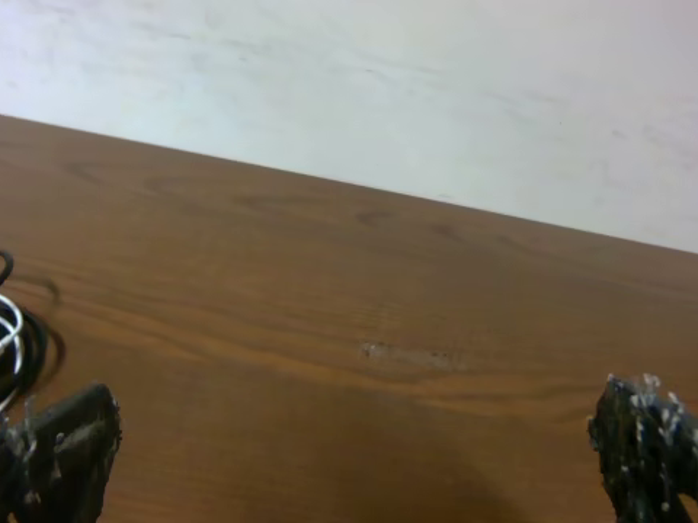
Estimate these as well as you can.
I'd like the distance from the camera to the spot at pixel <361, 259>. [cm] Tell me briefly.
The spot at pixel <361, 259> lies at roughly 46 centimetres from the camera.
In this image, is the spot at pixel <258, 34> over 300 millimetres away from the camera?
Yes
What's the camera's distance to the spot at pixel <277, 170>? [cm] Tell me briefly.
From where the picture was taken, the spot at pixel <277, 170> is about 60 centimetres away.
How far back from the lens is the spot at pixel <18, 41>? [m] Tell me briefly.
The distance between the lens and the spot at pixel <18, 41> is 0.55 metres.
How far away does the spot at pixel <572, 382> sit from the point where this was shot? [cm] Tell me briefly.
The range from the camera to the spot at pixel <572, 382> is 36 centimetres.
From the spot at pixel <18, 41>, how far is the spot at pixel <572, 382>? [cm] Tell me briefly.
distance from the spot at pixel <18, 41> to the spot at pixel <572, 382> is roughly 69 centimetres
